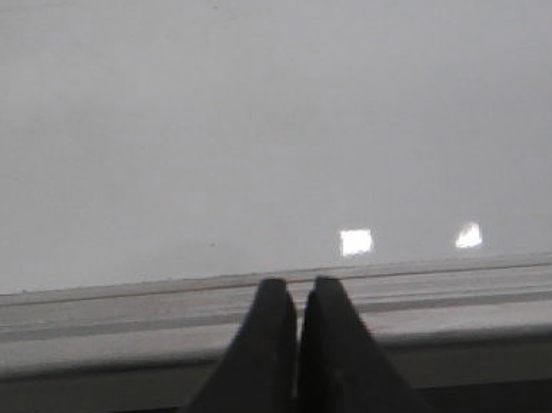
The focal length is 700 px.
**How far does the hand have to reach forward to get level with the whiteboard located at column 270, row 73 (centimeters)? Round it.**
Something like 12 centimeters.

